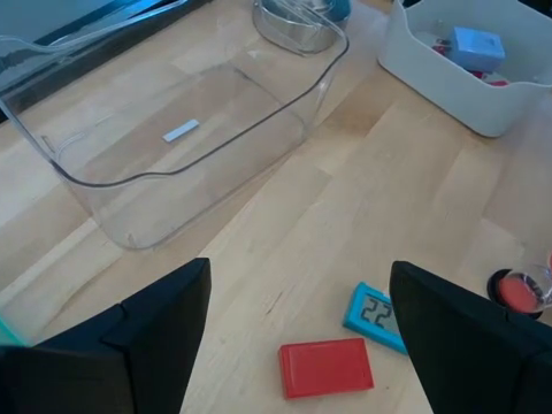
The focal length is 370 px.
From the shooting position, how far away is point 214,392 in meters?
0.255

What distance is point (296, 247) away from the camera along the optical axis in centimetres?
32.5

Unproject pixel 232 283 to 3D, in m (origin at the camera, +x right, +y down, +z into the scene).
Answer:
(-0.035, 0.062, 0.299)

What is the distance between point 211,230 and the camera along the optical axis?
32.2 cm

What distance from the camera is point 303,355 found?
0.856 feet

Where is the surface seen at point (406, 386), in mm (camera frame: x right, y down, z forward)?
(96, 133, 275)

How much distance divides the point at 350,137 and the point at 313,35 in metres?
0.153

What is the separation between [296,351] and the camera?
262mm

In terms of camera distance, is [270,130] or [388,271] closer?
[388,271]

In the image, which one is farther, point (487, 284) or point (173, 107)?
point (173, 107)

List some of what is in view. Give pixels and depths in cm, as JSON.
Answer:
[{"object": "white bin", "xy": [480, 69], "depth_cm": 43.6}, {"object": "flat red rectangular block", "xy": [327, 368], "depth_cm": 25.9}, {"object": "teal digital clock", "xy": [376, 316], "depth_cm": 28.8}]

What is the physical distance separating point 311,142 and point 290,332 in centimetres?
20.0

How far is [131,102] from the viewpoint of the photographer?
390mm

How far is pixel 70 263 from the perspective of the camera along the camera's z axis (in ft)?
0.947

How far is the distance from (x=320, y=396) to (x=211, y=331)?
0.091 metres

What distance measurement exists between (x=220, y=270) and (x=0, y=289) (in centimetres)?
16.5

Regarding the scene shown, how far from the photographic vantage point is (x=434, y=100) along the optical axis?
451mm

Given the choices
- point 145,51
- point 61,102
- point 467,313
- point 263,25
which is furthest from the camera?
point 263,25
